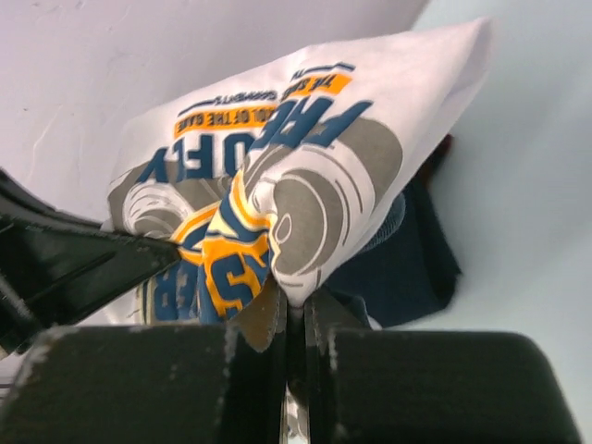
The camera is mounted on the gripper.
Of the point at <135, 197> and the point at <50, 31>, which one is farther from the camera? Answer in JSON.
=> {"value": "point at <50, 31>"}
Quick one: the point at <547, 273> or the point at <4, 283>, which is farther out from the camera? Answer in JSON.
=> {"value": "point at <547, 273>"}
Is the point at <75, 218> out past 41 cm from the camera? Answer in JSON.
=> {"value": false}
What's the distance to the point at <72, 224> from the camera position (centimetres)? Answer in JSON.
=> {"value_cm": 20.3}
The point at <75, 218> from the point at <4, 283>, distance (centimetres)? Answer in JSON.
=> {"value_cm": 4.7}
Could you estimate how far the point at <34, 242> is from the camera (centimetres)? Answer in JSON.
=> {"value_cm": 19.3}
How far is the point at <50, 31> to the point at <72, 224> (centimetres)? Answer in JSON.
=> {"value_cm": 30.9}
